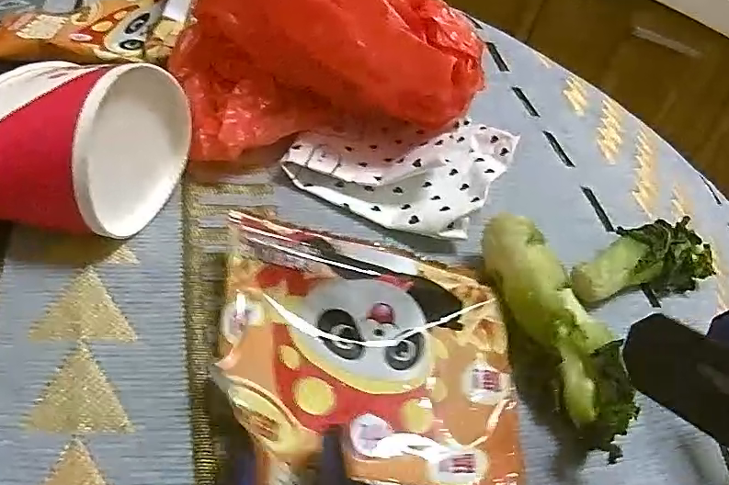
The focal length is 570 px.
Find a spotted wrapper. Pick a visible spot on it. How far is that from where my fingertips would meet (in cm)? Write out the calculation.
Where the fingertips would meet: pixel (290, 457), depth ~ 13.1 cm
Spotted wrapper: pixel (404, 170), depth ~ 18.7 cm
Forward = object depth - fingertip depth = 18.7 - 13.1 = 5.6 cm
Right of the fingertips ~ 3.9 cm
Down from the fingertips ~ -8.3 cm
Total distance = sqrt(forward**2 + right**2 + down**2) = sqrt(5.6**2 + 3.9**2 + (-8.3)**2) = 10.7 cm
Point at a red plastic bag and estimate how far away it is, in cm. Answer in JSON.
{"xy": [319, 40], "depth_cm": 17.2}
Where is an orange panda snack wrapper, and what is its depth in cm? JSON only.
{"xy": [367, 364], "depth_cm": 14.7}
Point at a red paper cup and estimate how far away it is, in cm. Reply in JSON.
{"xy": [53, 142], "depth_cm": 13.2}
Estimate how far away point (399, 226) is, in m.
0.184
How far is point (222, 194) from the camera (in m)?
0.186
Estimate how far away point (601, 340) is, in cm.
14.3
